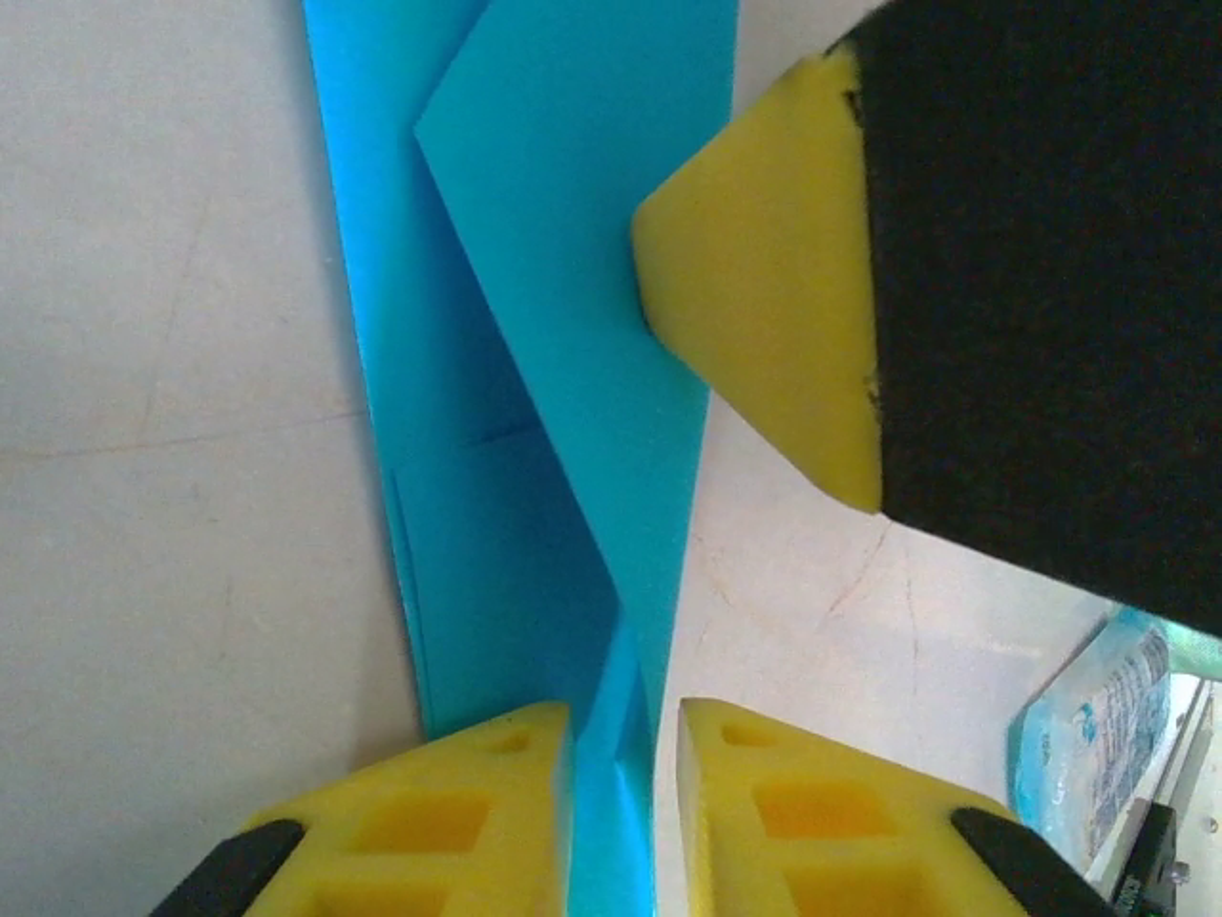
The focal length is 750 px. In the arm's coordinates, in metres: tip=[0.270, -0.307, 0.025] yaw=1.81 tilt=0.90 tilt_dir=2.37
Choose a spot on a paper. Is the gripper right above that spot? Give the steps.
Paper: pixel (554, 287)
Spot straight below the gripper: (583, 722)
Error right in the image ≈ -0.010 m
Error up in the image ≈ 0.054 m
Image right, in the arm's axes = (cos(yaw), sin(yaw)) = (cos(1.81), sin(1.81)) = (-0.237, 0.972)
Image up, in the arm's axes = (-sin(yaw), cos(yaw)) = (-0.972, -0.237)
Move = error right × image right + error up × image up = -0.010 × (-0.237, 0.972) + 0.054 × (-0.972, -0.237) = (-0.050, -0.023) m
Target = tip + move = (0.270, -0.307) + (-0.050, -0.023) = (0.220, -0.330) m
Length of the move = √((-0.050)² + (-0.023)²) = 0.055 m
Lined up (within 0.02 m)? 0.055 ≥ 0.02, so no
